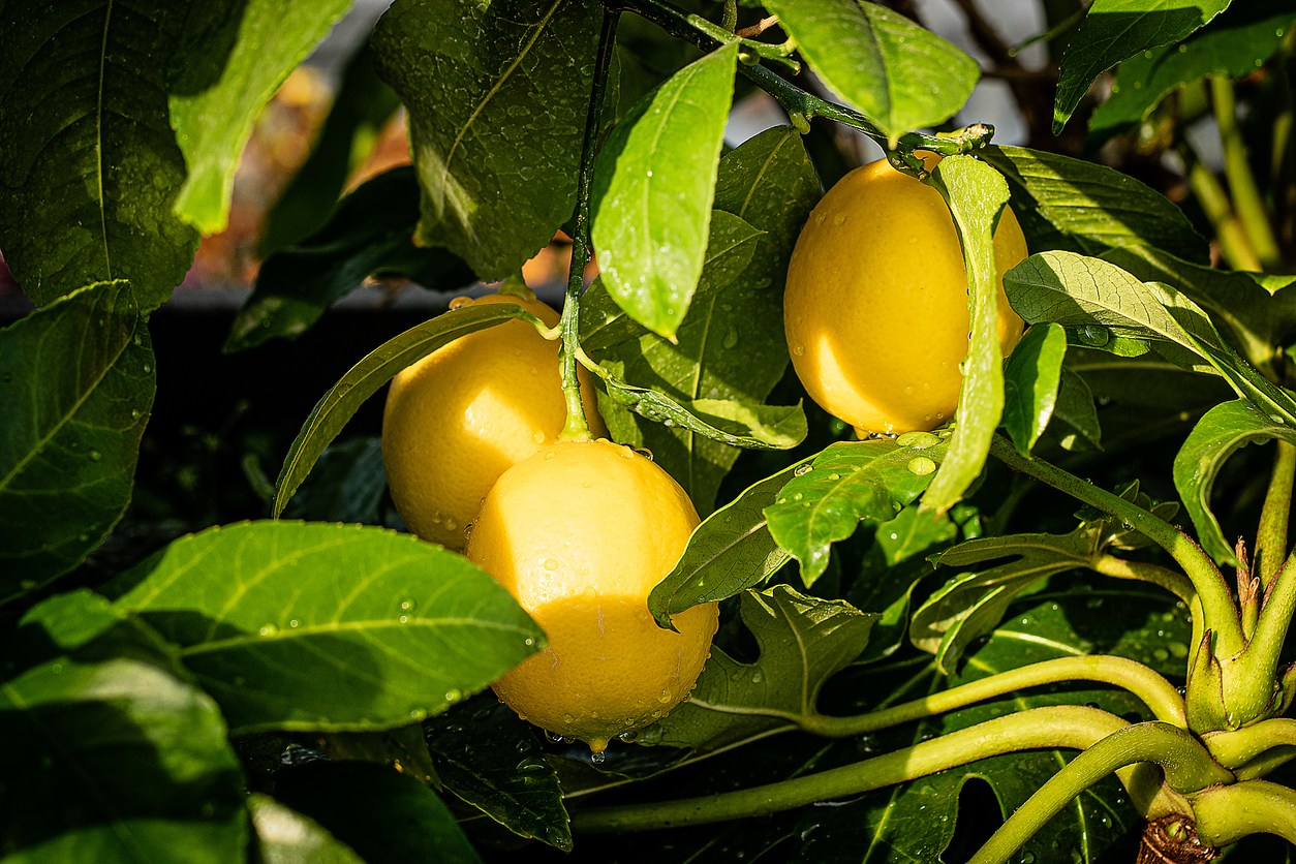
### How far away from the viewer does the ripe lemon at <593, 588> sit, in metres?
0.306 metres

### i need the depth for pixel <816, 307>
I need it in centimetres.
33.8 centimetres

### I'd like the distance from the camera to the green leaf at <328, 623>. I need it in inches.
10.0 inches

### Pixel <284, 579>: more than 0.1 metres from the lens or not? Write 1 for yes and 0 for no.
1

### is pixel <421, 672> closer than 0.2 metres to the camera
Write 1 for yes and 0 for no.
0

